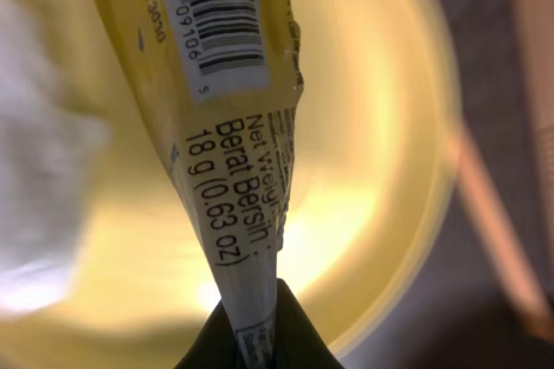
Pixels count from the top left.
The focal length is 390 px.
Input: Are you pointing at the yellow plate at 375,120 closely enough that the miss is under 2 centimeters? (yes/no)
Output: No
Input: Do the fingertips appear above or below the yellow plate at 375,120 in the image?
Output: Below
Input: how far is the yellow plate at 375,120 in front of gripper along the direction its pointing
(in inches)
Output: 2.3
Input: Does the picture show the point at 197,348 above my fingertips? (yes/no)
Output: No
